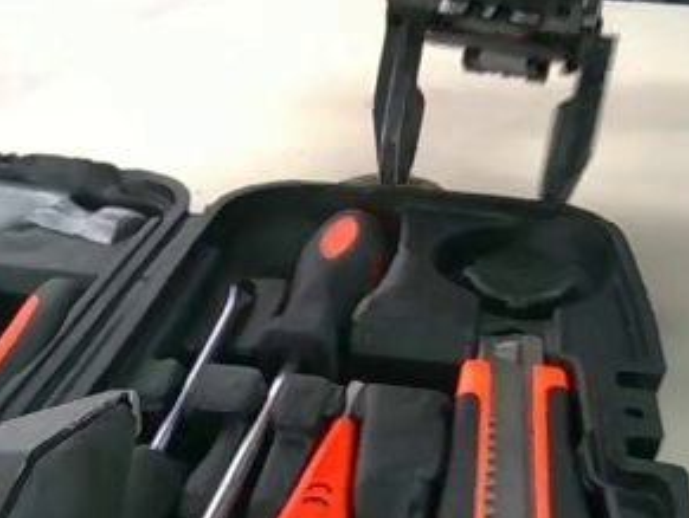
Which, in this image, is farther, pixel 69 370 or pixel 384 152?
pixel 384 152

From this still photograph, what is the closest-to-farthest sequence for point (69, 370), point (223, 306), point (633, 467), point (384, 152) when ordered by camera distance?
point (633, 467) → point (69, 370) → point (223, 306) → point (384, 152)

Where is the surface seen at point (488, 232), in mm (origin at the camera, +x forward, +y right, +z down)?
(319, 48, -8)

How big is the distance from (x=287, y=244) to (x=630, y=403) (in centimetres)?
14.6

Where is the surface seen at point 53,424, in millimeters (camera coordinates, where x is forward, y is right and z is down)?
(86, -27, 15)

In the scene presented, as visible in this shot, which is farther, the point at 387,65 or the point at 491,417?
the point at 387,65

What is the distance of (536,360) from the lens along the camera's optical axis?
256 mm

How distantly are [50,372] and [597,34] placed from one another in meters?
0.211

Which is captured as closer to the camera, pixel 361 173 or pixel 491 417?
pixel 491 417

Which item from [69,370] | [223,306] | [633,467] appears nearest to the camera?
[633,467]

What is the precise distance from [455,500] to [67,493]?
0.453 ft

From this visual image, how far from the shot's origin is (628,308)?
0.876 ft

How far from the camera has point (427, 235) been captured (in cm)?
31.2

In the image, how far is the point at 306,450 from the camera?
0.222 m

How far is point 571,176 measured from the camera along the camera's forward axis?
1.135ft

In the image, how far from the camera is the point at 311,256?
301 millimetres

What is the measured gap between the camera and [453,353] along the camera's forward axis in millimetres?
260

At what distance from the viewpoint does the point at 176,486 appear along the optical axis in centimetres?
21.2

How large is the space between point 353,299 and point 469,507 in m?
0.093

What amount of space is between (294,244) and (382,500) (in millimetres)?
143

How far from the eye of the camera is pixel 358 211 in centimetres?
33.0

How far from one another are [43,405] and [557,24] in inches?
8.05

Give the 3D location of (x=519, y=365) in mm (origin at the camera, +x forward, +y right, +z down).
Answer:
(252, 47, 29)
